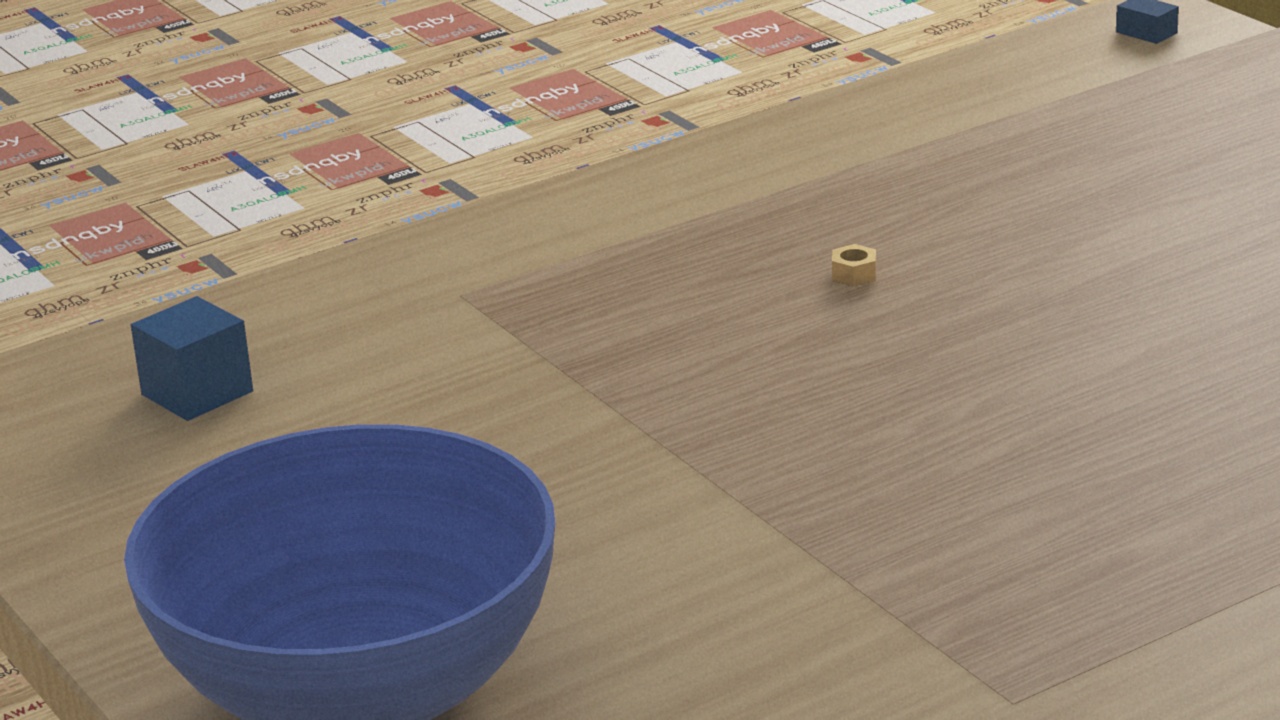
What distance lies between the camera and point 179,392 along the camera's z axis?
1144mm

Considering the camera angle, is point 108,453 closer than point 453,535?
No

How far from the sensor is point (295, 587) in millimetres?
1007

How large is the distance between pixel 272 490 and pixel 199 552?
0.122 feet

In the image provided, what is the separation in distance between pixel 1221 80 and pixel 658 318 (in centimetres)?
36.9

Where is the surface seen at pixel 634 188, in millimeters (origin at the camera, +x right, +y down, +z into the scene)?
(-3, -82, 1326)

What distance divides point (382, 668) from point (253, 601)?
12.3cm

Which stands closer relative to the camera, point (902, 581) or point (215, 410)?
point (902, 581)

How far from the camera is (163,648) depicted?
92.0cm

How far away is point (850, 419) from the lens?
3.680 ft

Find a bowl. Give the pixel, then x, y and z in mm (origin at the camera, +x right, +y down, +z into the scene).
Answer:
(344, 571), at (-108, 77, 1013)

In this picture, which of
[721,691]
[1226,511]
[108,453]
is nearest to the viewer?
[721,691]

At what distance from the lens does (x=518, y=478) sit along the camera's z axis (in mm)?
979

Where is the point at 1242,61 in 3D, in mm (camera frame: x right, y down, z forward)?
(309, -153, 1424)

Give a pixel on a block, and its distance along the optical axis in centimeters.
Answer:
(1147,20), 144.9 centimeters

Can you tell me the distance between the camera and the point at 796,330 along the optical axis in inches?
46.89

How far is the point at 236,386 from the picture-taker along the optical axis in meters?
1.161

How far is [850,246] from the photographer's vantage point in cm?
123.6

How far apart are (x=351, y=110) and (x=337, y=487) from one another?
6.683 feet
